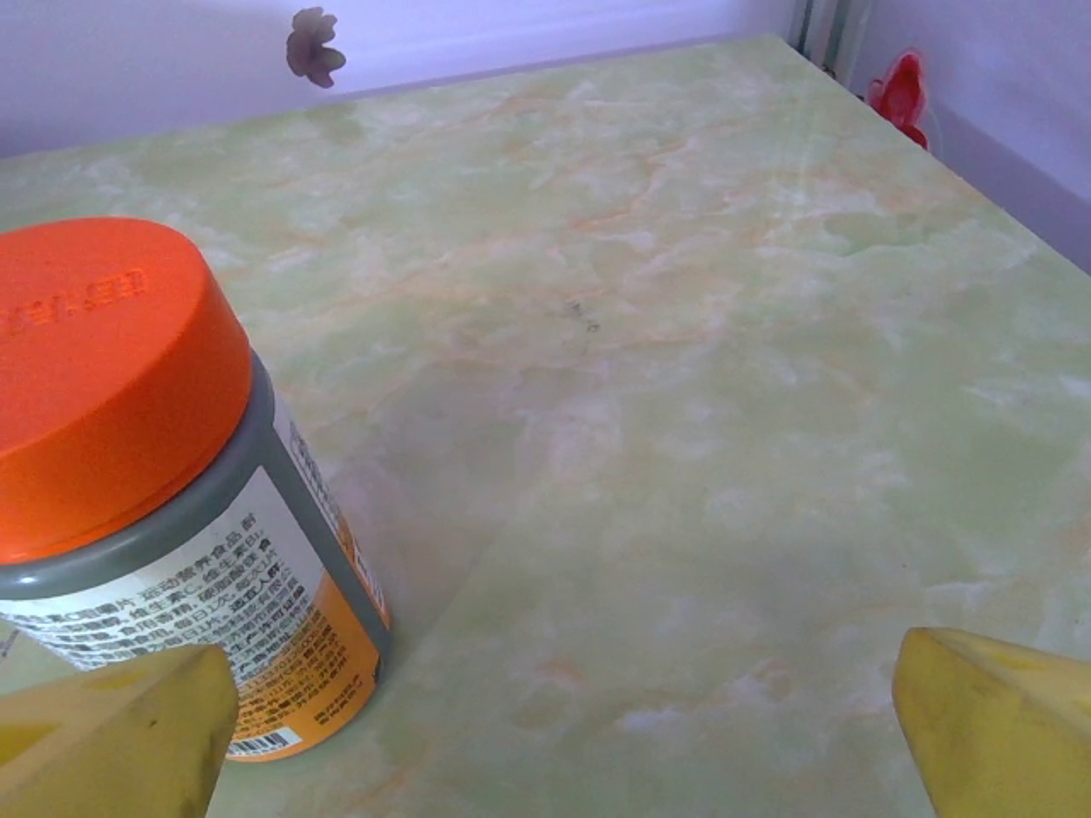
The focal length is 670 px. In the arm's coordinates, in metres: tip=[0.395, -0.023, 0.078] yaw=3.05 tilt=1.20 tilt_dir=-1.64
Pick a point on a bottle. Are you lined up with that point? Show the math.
Bottle: pixel (173, 518)
Going straight down, the gripper lands at: (580, 796)
Error right in the image ≈ -0.050 m
Error up in the image ≈ 0.013 m
Image right, in the arm's axes = (cos(yaw), sin(yaw)) = (cos(3.05), sin(3.05)) = (-0.996, 0.091)
Image up, in the arm's axes = (-sin(yaw), cos(yaw)) = (-0.091, -0.996)
Move = error right * image right + error up * image up = -0.050 * (-0.996, 0.091) + 0.013 * (-0.091, -0.996) = (0.049, -0.017) m
New position = tip + move = (0.395, -0.023) + (0.049, -0.017) = (0.444, -0.040) m
Distance to move = sqrt(0.049^2 + (-0.017)^2) = 0.052 m
Lined up (within 0.02 m)? 0.052 >= 0.02, so no
